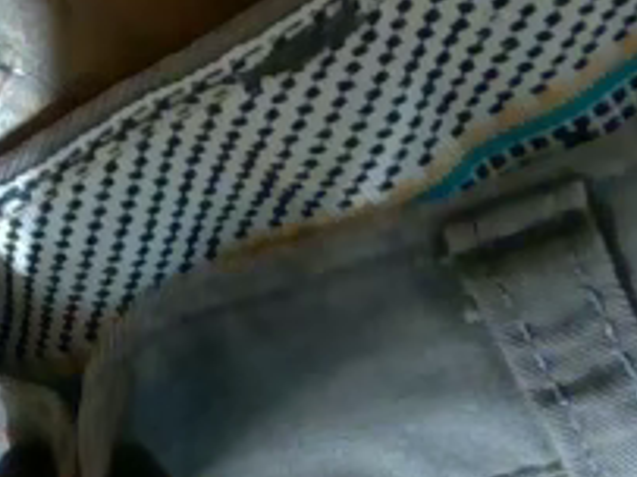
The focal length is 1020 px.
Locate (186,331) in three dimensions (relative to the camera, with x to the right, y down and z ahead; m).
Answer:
(-0.013, 0.009, 0.099)

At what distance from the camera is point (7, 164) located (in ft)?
0.263

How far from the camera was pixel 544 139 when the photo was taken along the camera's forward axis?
91 millimetres

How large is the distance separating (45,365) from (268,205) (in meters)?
0.028

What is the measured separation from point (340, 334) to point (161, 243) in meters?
0.021

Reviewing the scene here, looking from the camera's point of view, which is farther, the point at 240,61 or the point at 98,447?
the point at 98,447

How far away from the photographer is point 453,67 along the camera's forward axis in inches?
3.23

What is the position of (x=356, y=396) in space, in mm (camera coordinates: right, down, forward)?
(3, 16, 108)

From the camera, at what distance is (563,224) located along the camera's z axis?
0.317 feet

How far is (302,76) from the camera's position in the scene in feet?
0.258

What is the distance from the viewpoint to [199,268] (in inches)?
3.73

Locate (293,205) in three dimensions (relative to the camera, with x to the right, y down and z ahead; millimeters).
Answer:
(-2, -3, 91)

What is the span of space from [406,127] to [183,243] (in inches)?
0.86

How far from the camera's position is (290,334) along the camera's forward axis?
10.2cm

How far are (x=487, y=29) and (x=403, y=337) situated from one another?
0.116 ft

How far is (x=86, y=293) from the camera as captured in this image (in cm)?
9.3

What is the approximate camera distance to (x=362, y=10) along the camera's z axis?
0.247ft
